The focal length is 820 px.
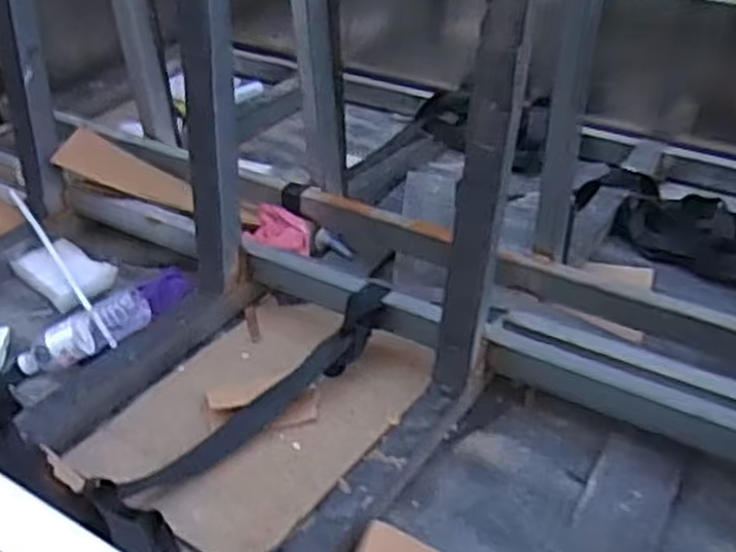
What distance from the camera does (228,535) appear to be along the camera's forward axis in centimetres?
98.4

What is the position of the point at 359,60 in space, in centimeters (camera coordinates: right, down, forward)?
(-2.6, -59.5, 232.3)

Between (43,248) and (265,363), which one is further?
(43,248)

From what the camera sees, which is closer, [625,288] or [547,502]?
[547,502]

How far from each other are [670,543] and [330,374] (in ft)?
1.62

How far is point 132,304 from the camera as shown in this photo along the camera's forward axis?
1.21 m

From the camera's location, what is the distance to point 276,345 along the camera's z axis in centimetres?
126.9

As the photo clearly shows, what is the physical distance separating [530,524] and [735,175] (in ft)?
2.95

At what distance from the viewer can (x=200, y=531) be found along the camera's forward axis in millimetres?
976

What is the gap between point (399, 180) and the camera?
1.61 metres

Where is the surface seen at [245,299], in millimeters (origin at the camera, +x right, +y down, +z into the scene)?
(-199, 39, 1323)

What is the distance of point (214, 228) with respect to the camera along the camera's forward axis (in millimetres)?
1236

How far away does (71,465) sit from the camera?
1.03 metres

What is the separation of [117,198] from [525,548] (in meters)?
0.92

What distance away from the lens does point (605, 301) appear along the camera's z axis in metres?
1.26

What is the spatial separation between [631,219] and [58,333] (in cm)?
99.1

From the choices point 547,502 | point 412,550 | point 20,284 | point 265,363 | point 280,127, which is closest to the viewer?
point 412,550

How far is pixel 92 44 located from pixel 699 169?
4.760 ft

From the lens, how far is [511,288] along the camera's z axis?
130.0 centimetres

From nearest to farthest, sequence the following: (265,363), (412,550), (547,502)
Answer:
1. (412,550)
2. (547,502)
3. (265,363)

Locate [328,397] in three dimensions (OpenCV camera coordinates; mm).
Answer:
(-57, 173, 1159)

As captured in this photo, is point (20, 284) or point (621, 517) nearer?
point (621, 517)

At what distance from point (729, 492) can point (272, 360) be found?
648 mm
